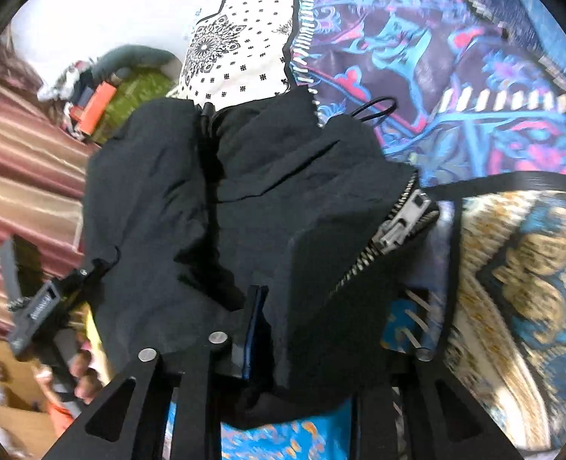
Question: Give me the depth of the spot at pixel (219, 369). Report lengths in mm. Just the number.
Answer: 65

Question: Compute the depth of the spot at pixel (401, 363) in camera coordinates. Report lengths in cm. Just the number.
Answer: 6.2

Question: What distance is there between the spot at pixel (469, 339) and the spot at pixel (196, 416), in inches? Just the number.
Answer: 4.5

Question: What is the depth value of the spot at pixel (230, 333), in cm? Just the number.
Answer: 7.8

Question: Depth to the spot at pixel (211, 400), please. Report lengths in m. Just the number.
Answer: 0.050

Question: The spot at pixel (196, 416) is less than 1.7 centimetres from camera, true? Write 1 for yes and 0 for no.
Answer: 0

